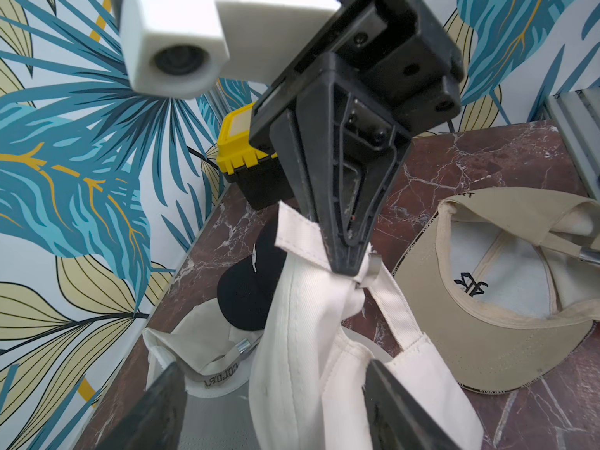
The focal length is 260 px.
Depth check: is the spot at pixel (170,81) in front of the spot at pixel (37,311) from the camera's point of view? Answer yes or no.
=> yes
Based on this photo, what's the distance between the strap at (305,237) and the spot at pixel (344,106), in centimetres?
=> roughly 5.7 cm
checking depth order, the buckle at (370,269) or the strap at (305,237) nearer the camera?
=> the strap
Compute the depth of the spot at pixel (344,106) in camera coordinates. Give it in centimetres.
=> roughly 11.6 cm
